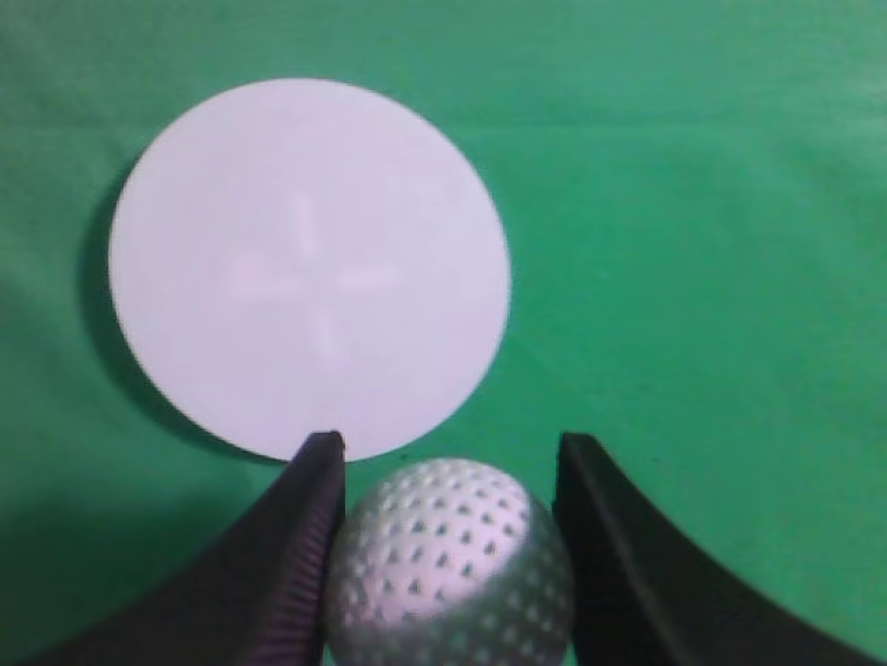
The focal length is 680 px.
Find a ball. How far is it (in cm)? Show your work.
Location: (451, 562)
Edges: (333, 561), (566, 561)
Size in the image = 566 - 333 = 233 px
Actual size ≈ 3.3 cm
Depth = focal length × actual size / size in the image = 680 × 3.3 / 233 = 9.6 cm
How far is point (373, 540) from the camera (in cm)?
9.4
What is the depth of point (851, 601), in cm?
23.4
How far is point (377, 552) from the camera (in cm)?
9.2
